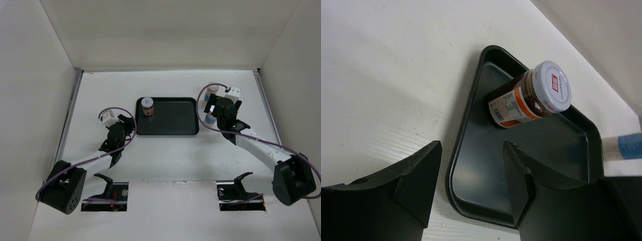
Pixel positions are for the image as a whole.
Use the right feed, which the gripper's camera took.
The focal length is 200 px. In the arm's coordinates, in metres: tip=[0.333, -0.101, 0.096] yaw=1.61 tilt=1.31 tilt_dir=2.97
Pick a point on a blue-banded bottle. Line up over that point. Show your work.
Blue-banded bottle: at (624, 150)
Where the gripper would land: (427, 160)
Error right in the picture ≈ 0.430 m
Error up in the picture ≈ 0.055 m
Picture right, in the arm's axes = (cos(yaw), sin(yaw)) = (cos(1.61), sin(1.61)) = (-0.039, 0.999)
Picture up, in the arm's axes = (-sin(yaw), cos(yaw)) = (-0.999, -0.039)
Move = error right * picture right + error up * picture up = 0.430 * (-0.039, 0.999) + 0.055 * (-0.999, -0.039) = (-0.072, 0.427) m
Target = tip + move = (0.333, -0.101) + (-0.072, 0.427) = (0.261, 0.326) m
Distance to move = sqrt((-0.072)^2 + 0.427^2) = 0.433 m
Lined up before the move (within 0.02 m)? 0.433 >= 0.02, so no
